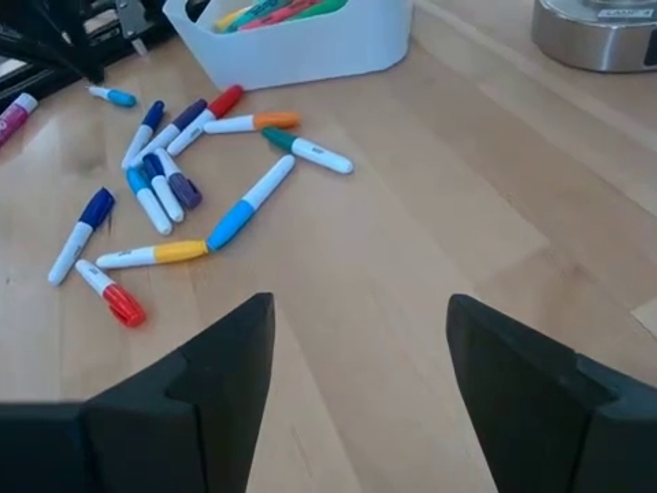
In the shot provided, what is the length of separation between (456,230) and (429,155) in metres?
0.065

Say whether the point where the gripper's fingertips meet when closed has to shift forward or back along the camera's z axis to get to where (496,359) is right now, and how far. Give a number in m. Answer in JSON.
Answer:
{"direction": "back", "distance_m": 0.027}

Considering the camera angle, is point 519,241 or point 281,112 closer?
point 519,241

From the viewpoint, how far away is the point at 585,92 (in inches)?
11.34

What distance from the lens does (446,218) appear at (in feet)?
0.850

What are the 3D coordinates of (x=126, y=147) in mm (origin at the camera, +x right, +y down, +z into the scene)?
(-183, -90, 401)

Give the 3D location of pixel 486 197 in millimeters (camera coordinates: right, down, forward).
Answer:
(91, -28, 260)

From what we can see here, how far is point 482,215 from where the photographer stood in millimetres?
253

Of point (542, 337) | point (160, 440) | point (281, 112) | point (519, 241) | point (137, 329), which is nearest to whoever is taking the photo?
point (160, 440)

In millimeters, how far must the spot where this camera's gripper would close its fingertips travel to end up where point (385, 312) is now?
127

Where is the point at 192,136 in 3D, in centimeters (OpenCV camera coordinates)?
(-11.4, -9.2, 37.1)

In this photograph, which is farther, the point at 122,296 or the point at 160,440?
the point at 122,296

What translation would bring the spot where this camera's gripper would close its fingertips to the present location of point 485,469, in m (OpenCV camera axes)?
(0.054, 0.071, 0.071)

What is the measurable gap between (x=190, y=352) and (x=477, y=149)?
0.828ft

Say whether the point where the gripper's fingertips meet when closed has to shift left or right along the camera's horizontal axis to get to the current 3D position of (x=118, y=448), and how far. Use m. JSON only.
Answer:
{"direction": "left", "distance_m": 0.028}

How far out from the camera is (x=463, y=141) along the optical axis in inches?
11.46

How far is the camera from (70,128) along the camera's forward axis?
1.490 feet

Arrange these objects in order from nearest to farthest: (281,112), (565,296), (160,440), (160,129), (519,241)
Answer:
(160,440) < (565,296) < (519,241) < (281,112) < (160,129)

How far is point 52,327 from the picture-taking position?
292 millimetres

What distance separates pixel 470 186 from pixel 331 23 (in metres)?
0.166

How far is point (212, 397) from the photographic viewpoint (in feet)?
0.212

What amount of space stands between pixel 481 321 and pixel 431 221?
0.578 feet

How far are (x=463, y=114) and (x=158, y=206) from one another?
0.742ft

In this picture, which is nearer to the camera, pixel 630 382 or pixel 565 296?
pixel 630 382

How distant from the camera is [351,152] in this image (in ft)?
1.031

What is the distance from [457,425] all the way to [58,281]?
28.0 centimetres

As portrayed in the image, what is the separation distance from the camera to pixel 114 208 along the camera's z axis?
1.151 ft
